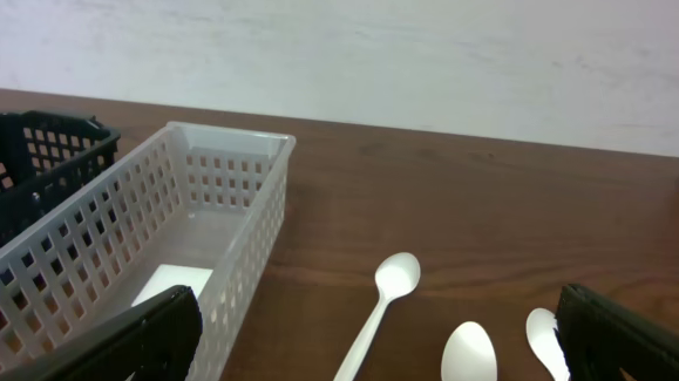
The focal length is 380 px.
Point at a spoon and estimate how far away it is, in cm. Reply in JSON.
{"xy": [469, 359], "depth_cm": 26.8}
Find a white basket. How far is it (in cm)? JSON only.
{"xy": [182, 206], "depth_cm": 38.1}
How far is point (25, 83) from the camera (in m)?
0.598
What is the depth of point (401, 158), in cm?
53.5
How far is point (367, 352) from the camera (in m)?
0.272
